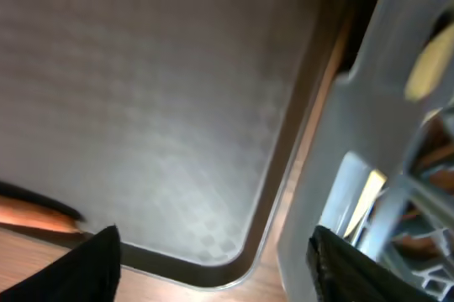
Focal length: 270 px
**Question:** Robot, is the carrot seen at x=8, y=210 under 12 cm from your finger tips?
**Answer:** no

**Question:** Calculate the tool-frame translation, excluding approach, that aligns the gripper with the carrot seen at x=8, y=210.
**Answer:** 18.1 cm to the left, then 7.7 cm down

